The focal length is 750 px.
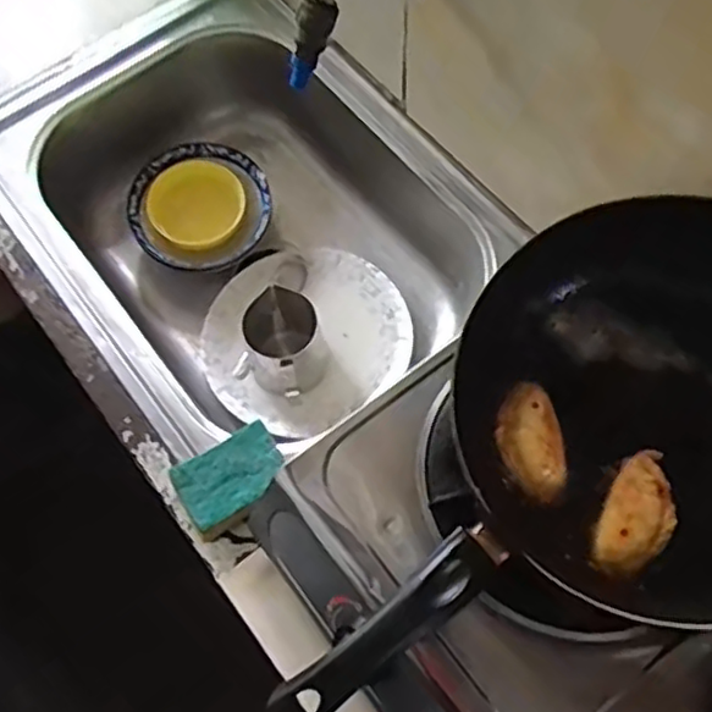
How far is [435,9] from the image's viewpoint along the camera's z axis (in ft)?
2.253

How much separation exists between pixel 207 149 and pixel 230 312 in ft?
0.668

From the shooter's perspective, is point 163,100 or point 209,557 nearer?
point 209,557

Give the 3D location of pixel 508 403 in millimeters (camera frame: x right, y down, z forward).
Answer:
(111, 35, 550)

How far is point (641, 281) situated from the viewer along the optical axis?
54.4 centimetres

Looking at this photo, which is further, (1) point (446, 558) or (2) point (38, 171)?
(2) point (38, 171)

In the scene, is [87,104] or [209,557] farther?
[87,104]

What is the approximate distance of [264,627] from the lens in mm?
695

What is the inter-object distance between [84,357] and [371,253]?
1.228ft

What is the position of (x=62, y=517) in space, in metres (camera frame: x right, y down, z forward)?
(-0.592, 0.326, 1.514)

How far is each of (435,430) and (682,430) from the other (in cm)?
18.3

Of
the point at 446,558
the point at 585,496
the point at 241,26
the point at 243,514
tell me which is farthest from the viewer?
the point at 241,26

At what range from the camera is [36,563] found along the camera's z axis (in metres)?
1.484

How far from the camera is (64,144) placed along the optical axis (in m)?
0.886

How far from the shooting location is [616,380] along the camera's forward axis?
0.571 m

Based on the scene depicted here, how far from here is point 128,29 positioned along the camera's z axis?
91.0 centimetres

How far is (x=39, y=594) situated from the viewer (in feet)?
4.873

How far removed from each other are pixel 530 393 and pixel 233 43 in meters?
0.589

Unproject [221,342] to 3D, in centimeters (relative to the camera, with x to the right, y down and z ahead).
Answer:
(-16.2, -1.6, 90.9)

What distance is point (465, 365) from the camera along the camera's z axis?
0.519 metres

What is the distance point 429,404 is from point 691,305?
0.205m

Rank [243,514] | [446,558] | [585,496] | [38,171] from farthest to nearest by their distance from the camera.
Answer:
1. [38,171]
2. [243,514]
3. [585,496]
4. [446,558]

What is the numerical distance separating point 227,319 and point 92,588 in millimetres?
876
